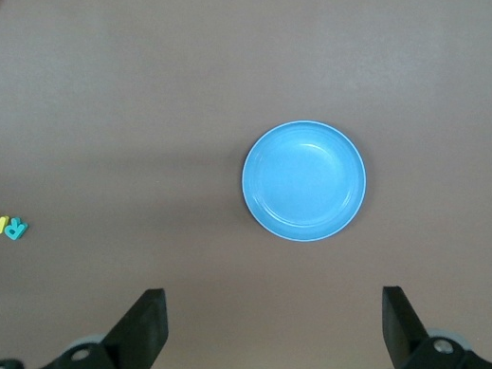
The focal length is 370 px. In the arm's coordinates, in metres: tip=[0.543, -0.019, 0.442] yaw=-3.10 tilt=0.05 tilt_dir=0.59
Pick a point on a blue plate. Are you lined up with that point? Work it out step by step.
Blue plate: pixel (304, 169)
Going straight down, the gripper lands at: (302, 157)
Offset right in the picture ≈ 0.004 m
Offset up in the picture ≈ -0.020 m
Picture right, in the arm's axes = (cos(yaw), sin(yaw)) = (cos(-3.10), sin(-3.10)) = (-0.999, -0.042)
Picture up, in the arm's axes = (-sin(yaw), cos(yaw)) = (0.042, -0.999)
Move = offset right × picture right + offset up × picture up = 0.004 × (-0.999, -0.042) + (-0.020) × (0.042, -0.999) = (-0.005, 0.020) m
Goal = tip + move = (0.543, -0.019) + (-0.005, 0.020) = (0.538, 0.001) m
Length of the move = √((-0.005)² + 0.020²) = 0.021 m
Lined up (within 0.02 m)? 0.021 ≥ 0.02, so no
